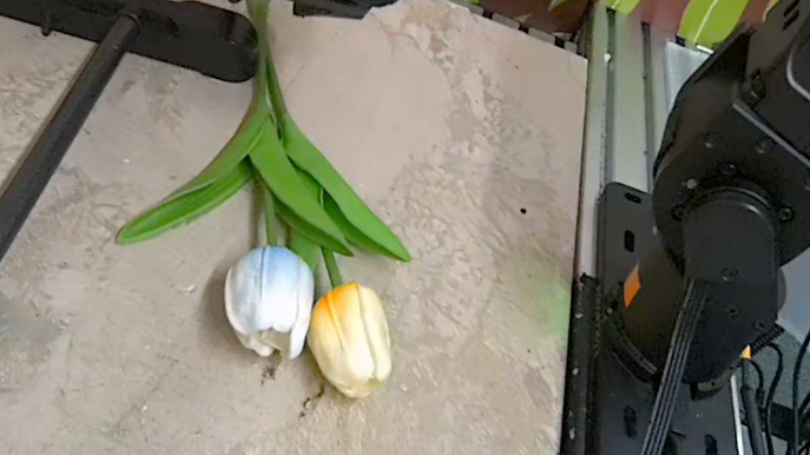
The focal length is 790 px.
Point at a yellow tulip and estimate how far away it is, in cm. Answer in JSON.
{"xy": [349, 336], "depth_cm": 33.0}
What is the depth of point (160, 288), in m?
0.345
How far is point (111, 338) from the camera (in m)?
0.323
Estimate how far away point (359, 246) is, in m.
0.391
